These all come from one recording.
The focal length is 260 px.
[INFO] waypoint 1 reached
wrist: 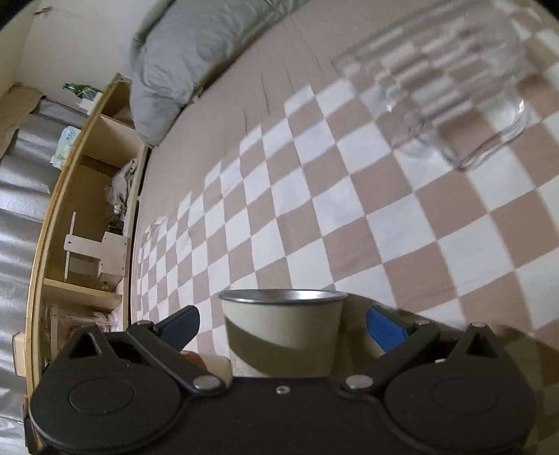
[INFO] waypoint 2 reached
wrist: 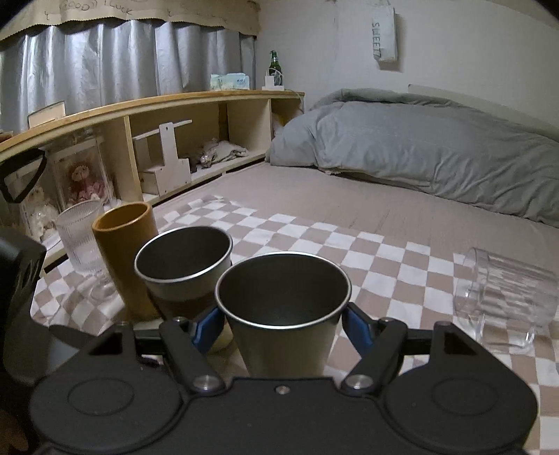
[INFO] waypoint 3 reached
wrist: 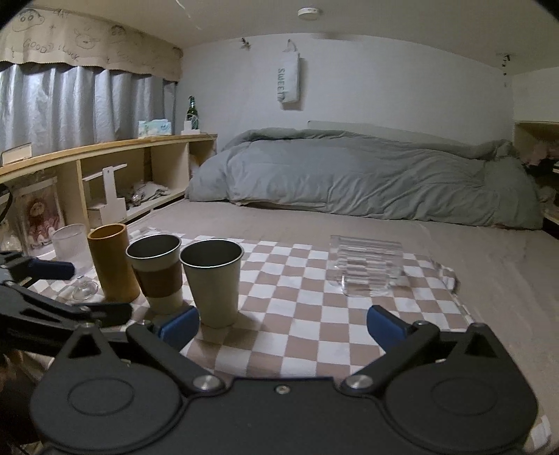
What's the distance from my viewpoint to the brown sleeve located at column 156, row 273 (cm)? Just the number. 31.7
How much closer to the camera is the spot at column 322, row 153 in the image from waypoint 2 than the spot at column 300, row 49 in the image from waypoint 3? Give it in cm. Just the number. 25.7
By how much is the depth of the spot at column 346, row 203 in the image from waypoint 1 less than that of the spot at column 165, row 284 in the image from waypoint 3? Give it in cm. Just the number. 13.4
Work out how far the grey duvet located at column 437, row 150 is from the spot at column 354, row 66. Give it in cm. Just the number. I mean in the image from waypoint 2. 66.9
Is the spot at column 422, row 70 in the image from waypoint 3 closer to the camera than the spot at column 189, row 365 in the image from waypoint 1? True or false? false
